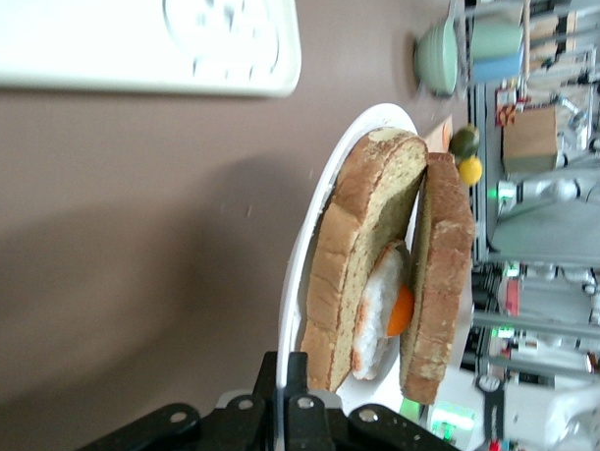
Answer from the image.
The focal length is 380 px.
the spot at <107, 355> depth (from camera): 0.198 m
the spot at <391, 315> depth (from camera): 0.223 m
the spot at <346, 103> depth (from camera): 0.444 m
the spot at <290, 312> depth (from camera): 0.140 m
the spot at <520, 425> depth (from camera): 0.730 m
the spot at <185, 290> depth (from camera): 0.241 m
